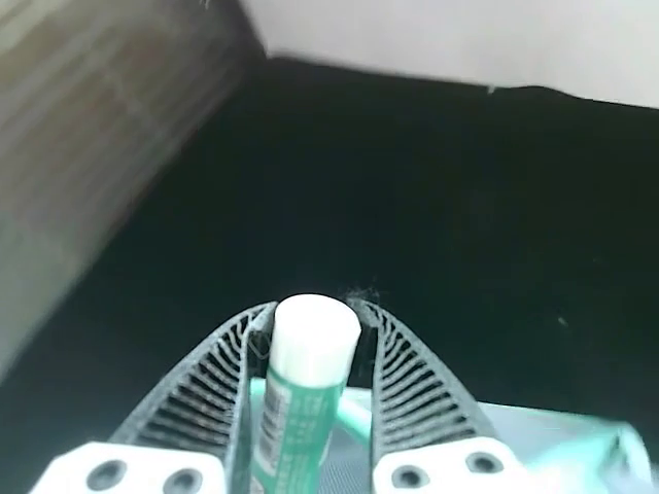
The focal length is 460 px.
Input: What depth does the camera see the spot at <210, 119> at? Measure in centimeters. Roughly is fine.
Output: 62
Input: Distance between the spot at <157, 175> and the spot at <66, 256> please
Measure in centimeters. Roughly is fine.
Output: 14
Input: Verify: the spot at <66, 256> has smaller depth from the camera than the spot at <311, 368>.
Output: no
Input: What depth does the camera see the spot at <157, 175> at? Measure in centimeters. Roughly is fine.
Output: 59
